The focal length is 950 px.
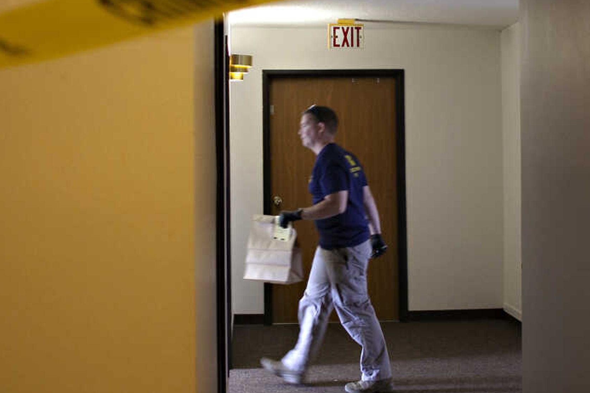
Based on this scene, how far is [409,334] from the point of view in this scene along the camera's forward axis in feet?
23.1

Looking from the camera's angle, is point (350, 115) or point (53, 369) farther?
point (350, 115)

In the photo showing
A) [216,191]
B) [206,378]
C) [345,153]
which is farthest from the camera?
[345,153]

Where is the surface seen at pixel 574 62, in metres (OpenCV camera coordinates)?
(1.12, -0.53, 3.70)

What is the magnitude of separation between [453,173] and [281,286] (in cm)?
164

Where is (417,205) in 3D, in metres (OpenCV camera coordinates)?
(0.98, 0.07, 7.54)

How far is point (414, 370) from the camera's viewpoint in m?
5.86

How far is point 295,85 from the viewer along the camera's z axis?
24.8 ft

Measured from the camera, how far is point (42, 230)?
1797 mm

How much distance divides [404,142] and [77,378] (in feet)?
19.3

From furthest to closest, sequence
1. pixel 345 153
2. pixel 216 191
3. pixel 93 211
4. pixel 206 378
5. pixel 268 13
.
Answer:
pixel 268 13, pixel 345 153, pixel 216 191, pixel 206 378, pixel 93 211

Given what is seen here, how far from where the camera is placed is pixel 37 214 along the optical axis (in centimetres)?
179

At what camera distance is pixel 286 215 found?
5287 millimetres

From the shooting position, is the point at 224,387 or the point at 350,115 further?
the point at 350,115

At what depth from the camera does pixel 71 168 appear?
1.80m

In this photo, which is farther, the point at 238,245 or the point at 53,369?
the point at 238,245

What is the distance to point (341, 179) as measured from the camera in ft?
16.9

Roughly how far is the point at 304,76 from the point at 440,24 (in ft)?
3.79

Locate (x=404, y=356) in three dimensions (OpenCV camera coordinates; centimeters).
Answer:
(72, 104, 629)

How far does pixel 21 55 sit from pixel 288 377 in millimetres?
4918

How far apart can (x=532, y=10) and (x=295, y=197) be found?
3614mm

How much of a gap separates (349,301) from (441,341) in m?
1.85

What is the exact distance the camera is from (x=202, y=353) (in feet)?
7.38
